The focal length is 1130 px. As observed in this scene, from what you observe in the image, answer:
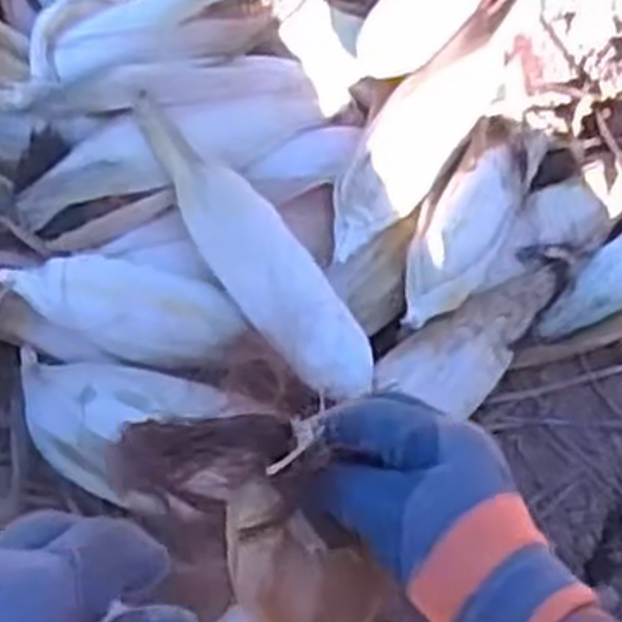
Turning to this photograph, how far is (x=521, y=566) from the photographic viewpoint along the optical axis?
1.416 feet

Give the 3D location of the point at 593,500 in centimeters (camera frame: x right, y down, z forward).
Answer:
(18.9, 12.7, 75.4)

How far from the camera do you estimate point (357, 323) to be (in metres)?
0.73

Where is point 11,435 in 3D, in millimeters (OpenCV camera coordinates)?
(-199, 82, 740)

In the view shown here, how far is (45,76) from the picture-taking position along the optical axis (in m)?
0.78

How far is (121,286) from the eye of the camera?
702 mm

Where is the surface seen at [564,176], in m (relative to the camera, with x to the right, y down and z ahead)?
(0.175, -0.091, 0.802)

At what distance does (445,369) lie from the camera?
747mm

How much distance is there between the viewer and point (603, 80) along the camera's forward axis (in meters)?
0.85

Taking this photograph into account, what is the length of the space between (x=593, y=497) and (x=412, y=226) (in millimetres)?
220

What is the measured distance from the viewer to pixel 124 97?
29.81 inches

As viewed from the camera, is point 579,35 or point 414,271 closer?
point 414,271

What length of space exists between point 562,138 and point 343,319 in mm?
214

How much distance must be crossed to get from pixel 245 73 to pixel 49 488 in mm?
316

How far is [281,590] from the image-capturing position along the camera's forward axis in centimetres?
50.6

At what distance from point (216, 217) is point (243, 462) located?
30.7 centimetres

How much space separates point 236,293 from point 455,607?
33.1 cm

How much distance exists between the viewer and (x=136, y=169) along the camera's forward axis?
75.5cm

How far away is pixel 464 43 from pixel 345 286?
19.1 cm
